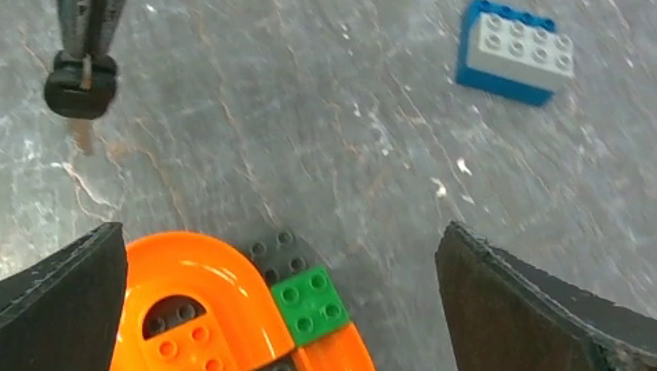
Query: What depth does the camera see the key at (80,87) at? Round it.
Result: 19 centimetres.
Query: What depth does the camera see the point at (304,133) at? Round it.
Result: 37 centimetres.
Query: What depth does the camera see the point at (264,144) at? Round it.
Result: 36 centimetres.
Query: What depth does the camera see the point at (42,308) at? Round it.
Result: 9 centimetres.
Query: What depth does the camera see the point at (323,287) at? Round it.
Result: 30 centimetres.
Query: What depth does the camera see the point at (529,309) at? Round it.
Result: 10 centimetres.
